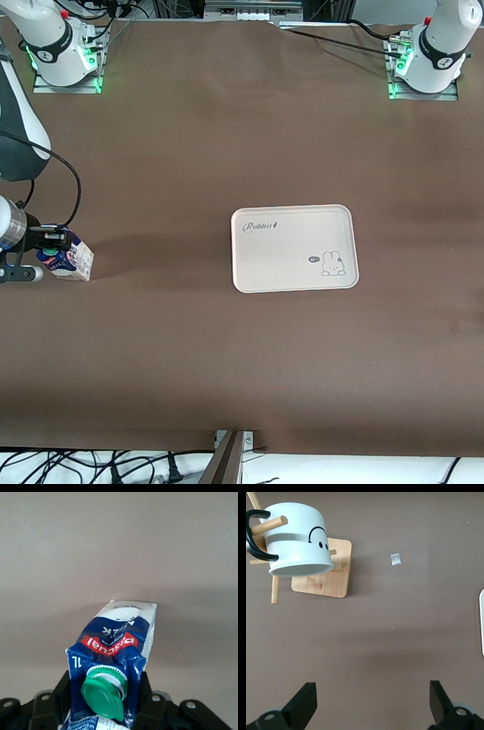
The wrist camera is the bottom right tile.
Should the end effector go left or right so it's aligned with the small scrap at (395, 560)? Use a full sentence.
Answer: From the hand's current position, the small scrap at (395, 560) is to the right.
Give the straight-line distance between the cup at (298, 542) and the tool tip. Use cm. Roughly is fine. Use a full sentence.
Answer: Right now, the cup at (298, 542) is 22 centimeters from the gripper tips.
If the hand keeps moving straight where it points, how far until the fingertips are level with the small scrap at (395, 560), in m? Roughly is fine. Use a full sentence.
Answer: Along where the gripper points, the separation between its tips and the small scrap at (395, 560) is 0.39 meters.
